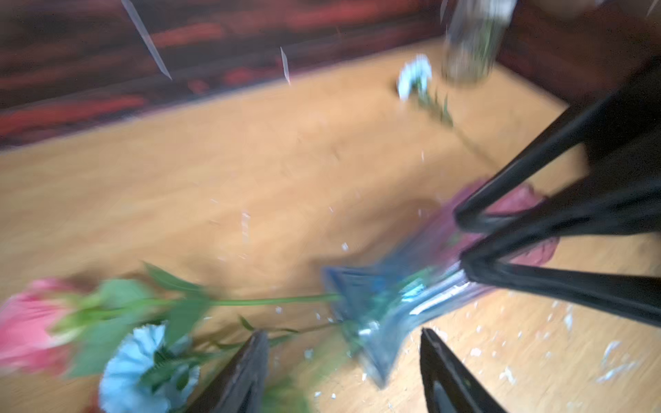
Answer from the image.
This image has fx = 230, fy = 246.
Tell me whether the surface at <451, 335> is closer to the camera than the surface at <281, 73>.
yep

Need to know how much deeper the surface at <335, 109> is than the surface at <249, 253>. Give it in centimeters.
16.7

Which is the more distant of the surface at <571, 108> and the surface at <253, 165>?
surface at <253, 165>

